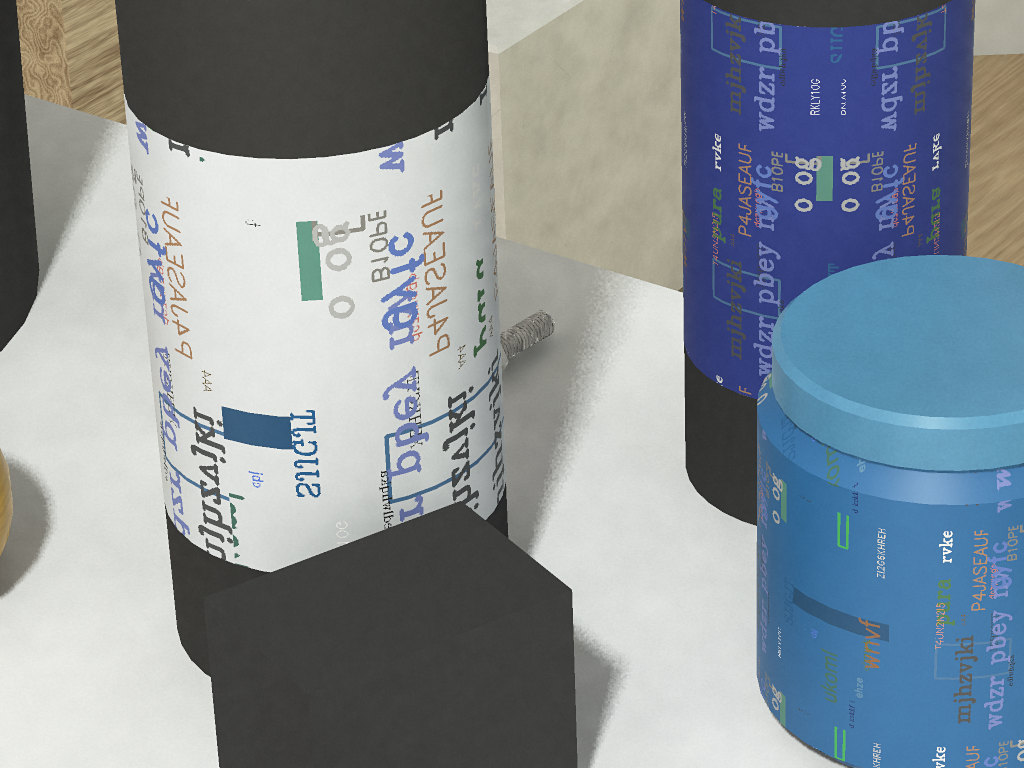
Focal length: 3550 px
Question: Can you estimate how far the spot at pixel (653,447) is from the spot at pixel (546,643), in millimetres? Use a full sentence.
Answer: The spot at pixel (653,447) lies at a distance from the spot at pixel (546,643) of about 179 millimeters.

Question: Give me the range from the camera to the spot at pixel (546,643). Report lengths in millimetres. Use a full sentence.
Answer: In this image, the depth of the spot at pixel (546,643) is roughly 828 millimeters.

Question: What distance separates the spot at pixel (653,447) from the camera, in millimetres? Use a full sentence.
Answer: From where the picture was taken, the spot at pixel (653,447) is about 999 millimeters away.

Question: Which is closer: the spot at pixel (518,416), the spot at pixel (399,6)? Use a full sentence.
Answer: Between the spot at pixel (399,6) and the spot at pixel (518,416), the nearer to the camera turns out to be the spot at pixel (399,6).

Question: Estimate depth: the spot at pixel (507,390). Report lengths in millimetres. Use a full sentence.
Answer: Along the camera's viewing axis, the spot at pixel (507,390) is 1030 millimeters out.

